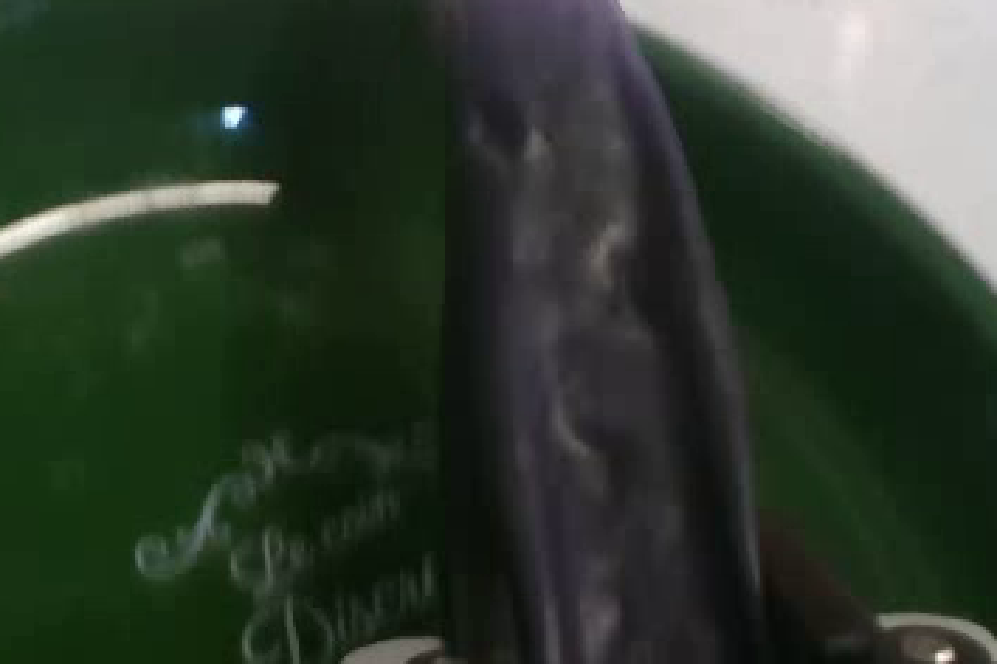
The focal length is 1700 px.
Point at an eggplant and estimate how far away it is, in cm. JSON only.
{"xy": [595, 426], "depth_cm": 17.1}
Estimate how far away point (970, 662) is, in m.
0.135
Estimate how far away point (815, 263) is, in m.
0.276
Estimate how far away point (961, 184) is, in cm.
33.1
